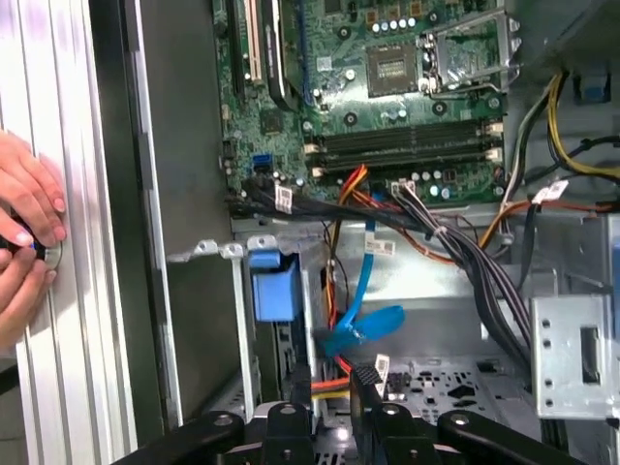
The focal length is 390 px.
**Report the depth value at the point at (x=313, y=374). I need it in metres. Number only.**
0.226

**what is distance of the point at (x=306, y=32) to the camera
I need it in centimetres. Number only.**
33.9

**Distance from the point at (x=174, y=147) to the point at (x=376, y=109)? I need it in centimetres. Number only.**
17.2

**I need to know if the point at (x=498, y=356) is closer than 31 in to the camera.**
yes

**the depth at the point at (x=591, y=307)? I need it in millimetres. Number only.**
180

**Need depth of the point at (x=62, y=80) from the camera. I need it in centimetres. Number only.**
41.6

